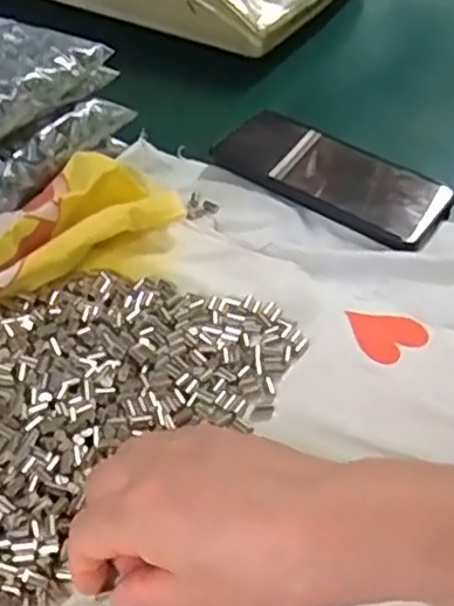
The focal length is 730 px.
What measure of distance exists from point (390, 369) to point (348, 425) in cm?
4.8

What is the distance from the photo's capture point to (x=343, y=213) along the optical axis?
1.646 feet

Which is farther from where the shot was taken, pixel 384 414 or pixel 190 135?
pixel 190 135

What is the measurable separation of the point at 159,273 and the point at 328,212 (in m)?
0.127

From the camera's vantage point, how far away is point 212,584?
0.256 m

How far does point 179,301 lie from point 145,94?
0.329 meters

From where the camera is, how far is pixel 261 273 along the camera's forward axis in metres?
0.460

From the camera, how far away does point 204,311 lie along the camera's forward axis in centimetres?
43.2

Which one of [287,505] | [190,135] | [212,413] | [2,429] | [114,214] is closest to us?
[287,505]

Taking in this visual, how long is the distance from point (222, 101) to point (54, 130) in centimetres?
27.8

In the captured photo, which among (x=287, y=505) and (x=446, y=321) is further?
(x=446, y=321)

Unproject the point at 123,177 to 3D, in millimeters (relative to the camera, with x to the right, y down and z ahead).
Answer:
(-67, -80, 467)

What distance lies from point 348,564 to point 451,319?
22.5 cm

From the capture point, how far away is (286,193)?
517 mm

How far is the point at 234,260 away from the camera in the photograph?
1.527 ft

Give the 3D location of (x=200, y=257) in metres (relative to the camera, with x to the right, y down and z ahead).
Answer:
(-0.017, -0.028, 0.466)

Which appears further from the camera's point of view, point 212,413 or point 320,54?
point 320,54

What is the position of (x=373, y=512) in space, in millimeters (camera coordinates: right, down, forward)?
(51, 74, 260)

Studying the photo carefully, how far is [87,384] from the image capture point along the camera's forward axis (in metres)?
0.373

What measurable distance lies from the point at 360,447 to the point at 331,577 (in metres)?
0.133

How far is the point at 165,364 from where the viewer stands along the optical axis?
1.299 ft

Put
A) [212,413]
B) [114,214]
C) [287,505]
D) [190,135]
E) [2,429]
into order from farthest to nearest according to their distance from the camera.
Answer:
[190,135] > [114,214] > [212,413] > [2,429] > [287,505]

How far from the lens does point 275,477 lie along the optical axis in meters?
0.265
